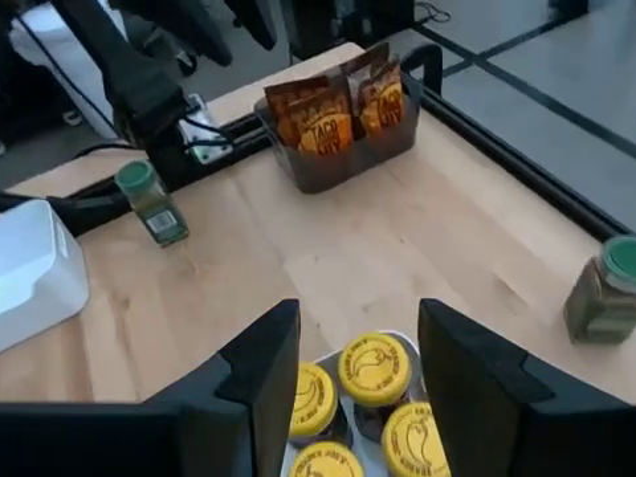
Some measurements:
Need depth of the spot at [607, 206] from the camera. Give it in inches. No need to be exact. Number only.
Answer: 58
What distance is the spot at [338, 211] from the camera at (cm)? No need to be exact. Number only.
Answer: 54
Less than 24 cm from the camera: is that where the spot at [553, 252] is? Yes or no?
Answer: No.
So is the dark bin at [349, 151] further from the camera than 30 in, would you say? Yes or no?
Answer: No.
